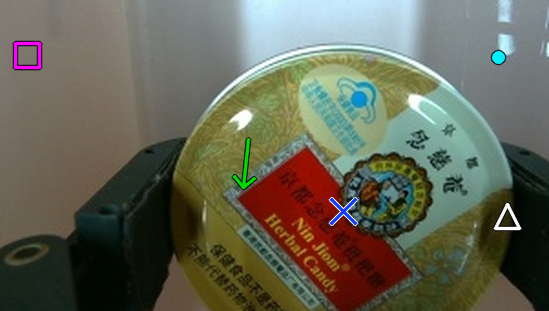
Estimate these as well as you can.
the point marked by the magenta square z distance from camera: 136 millimeters
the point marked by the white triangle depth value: 70 millimeters
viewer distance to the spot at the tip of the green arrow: 71 millimeters
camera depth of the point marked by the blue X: 70 millimeters
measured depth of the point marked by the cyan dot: 119 millimeters
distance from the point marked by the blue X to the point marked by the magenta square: 124 millimeters
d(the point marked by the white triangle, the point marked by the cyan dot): 70 millimeters
